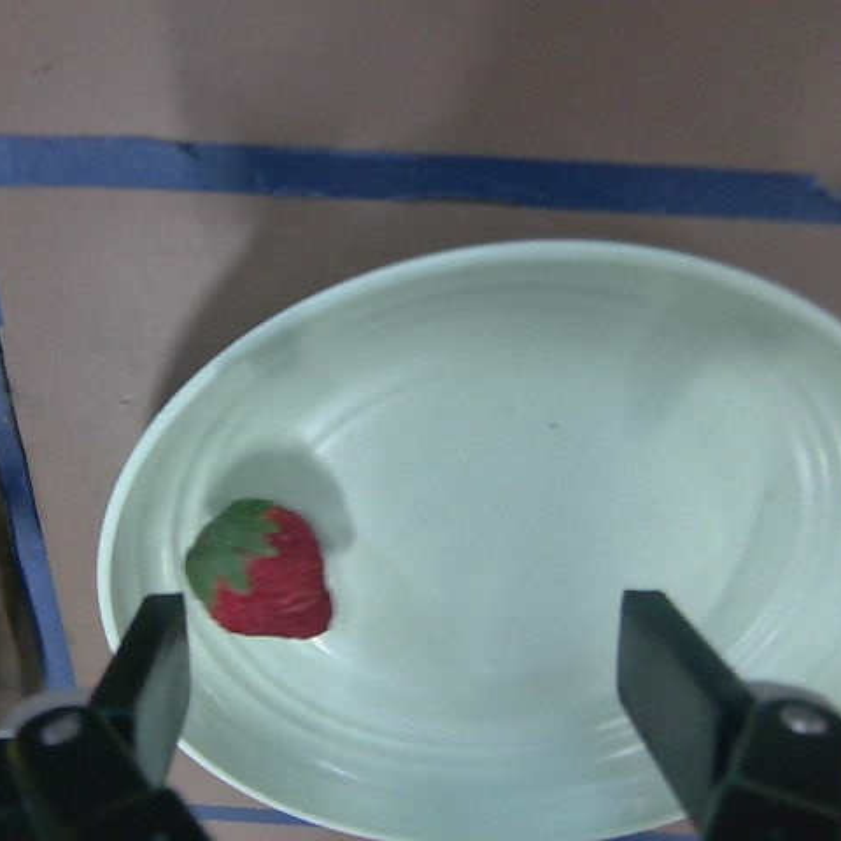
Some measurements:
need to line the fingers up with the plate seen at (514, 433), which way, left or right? Right
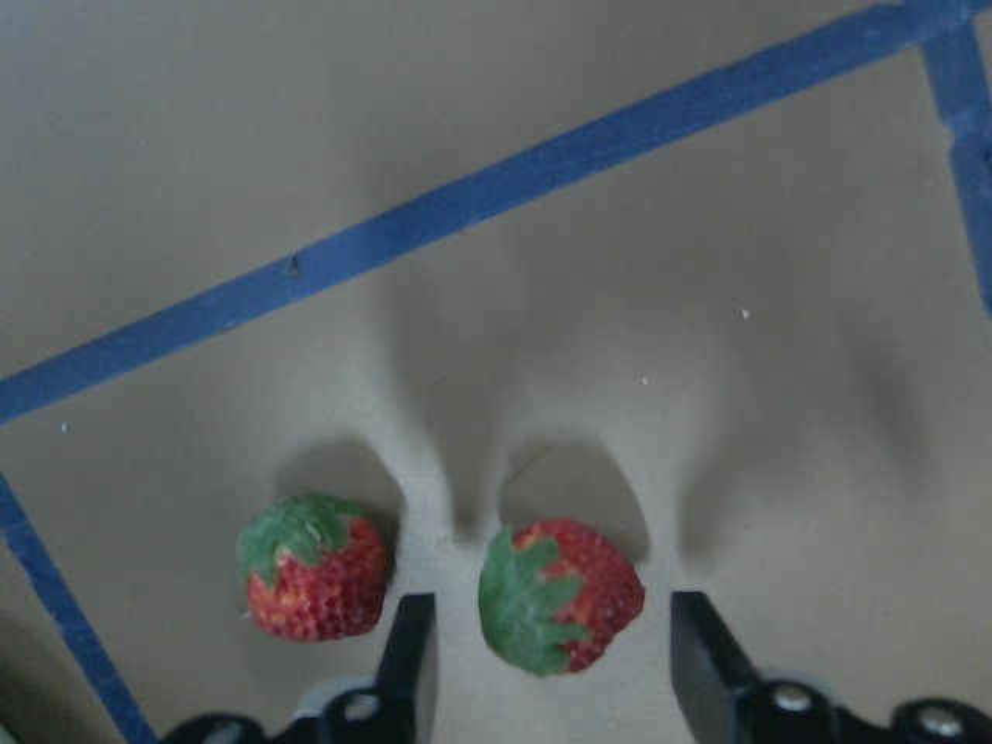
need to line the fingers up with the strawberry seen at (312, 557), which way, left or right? Left
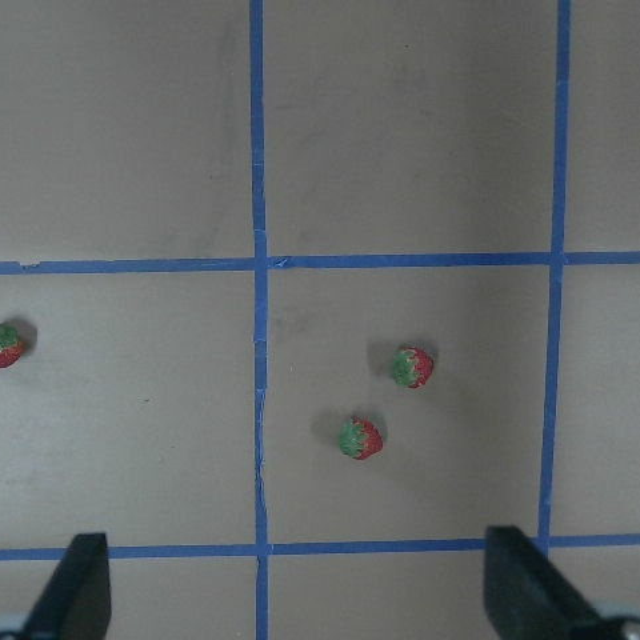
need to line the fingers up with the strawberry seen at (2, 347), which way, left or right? Left
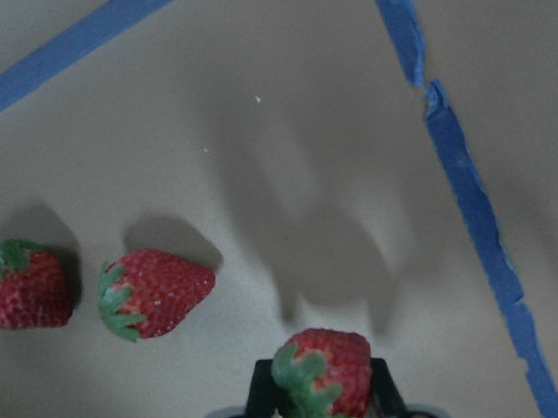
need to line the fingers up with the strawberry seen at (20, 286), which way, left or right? Left
